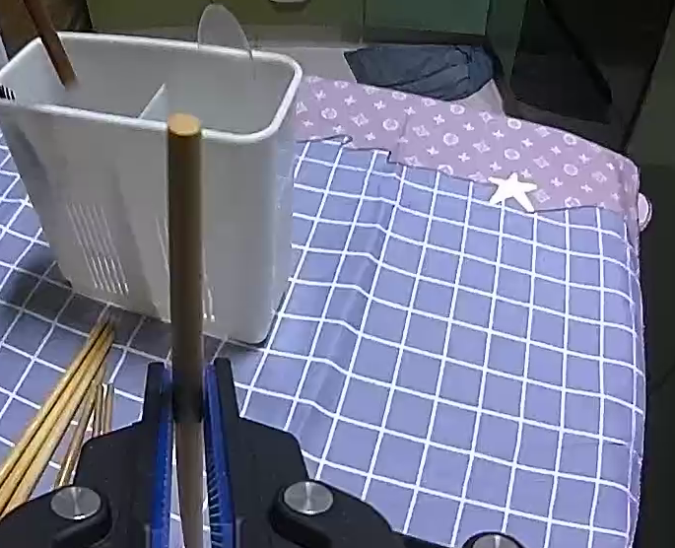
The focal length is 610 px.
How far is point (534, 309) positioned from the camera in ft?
1.25

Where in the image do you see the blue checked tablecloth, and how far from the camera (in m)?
(431, 357), 0.356 m

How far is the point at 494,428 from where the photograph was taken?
32.9 centimetres

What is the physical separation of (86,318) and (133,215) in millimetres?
108

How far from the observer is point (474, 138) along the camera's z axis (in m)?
0.49

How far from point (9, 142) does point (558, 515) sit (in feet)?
1.13

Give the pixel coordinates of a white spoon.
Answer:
(229, 36)

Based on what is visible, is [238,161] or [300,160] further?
[300,160]

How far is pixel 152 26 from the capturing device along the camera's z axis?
1766mm

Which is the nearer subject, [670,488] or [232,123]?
[232,123]

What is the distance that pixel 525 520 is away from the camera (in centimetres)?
29.6

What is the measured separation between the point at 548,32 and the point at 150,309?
1.34 m

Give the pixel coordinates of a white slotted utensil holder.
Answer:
(155,189)

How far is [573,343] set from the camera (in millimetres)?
369

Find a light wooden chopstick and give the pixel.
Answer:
[186,278]

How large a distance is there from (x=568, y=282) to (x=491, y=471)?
150 mm

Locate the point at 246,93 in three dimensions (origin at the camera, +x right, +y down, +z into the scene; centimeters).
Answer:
(-4.1, -8.5, 27.4)

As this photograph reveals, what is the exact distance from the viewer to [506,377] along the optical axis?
35.1 cm

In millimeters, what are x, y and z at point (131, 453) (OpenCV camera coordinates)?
(-31, 29, 89)

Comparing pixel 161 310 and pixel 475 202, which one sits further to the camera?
pixel 475 202

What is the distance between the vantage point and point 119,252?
30.7 cm
